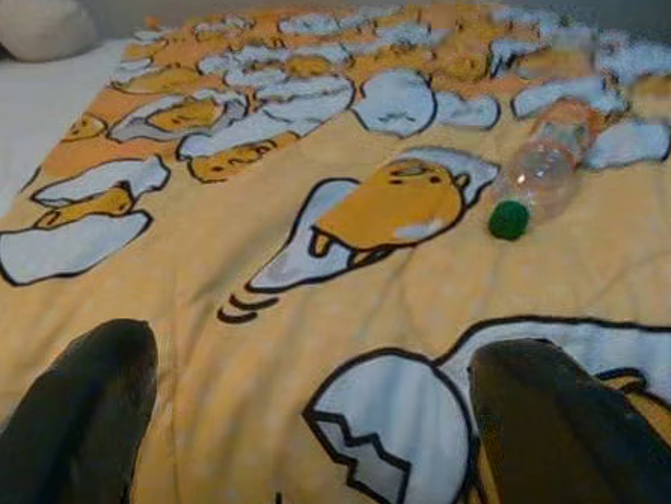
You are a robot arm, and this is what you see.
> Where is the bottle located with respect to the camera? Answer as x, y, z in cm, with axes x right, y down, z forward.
[22.7, -9.0, 51.5]
